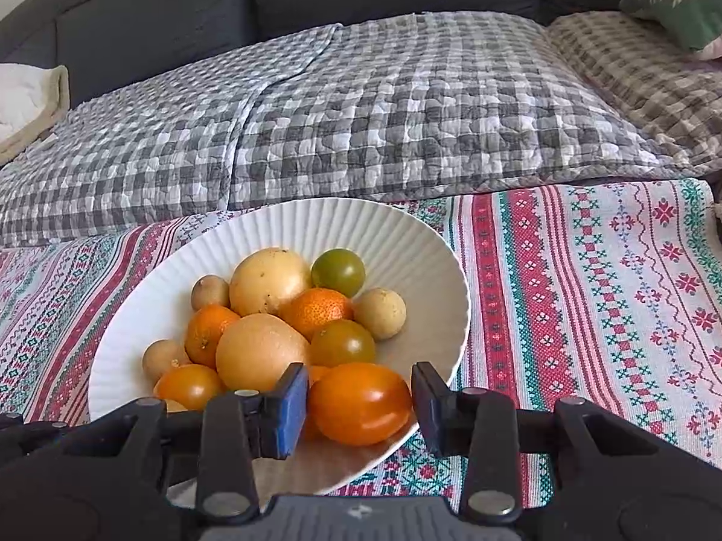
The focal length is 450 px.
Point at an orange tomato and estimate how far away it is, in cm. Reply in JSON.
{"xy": [360, 404], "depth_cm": 14.6}
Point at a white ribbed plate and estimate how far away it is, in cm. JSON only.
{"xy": [399, 249], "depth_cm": 25.5}
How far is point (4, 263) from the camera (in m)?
0.46
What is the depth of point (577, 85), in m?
0.36
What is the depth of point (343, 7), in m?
0.72
